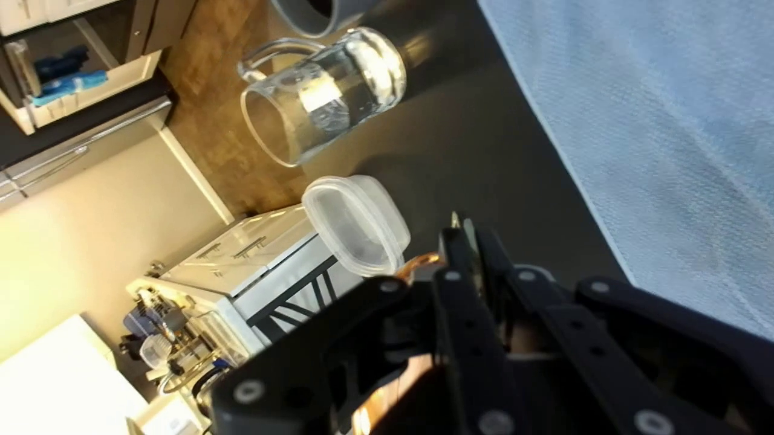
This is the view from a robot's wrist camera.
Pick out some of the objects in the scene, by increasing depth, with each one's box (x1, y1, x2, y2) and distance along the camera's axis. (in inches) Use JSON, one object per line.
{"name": "blue cloth", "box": [479, 0, 774, 340], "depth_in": 12.7}
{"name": "clear glass mug", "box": [238, 27, 406, 167], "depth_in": 17.0}
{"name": "clear plastic container", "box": [302, 175, 411, 277], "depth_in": 29.3}
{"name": "white dishwasher", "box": [160, 205, 362, 345], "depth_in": 62.9}
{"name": "white cabinet", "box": [162, 205, 316, 297], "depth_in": 76.4}
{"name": "dish rack", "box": [127, 289, 249, 394], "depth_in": 81.9}
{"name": "blue cloth", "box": [31, 70, 108, 107], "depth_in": 83.4}
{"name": "clear plastic container", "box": [139, 335, 172, 369], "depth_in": 105.9}
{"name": "white cabinet", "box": [0, 316, 148, 435], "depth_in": 117.9}

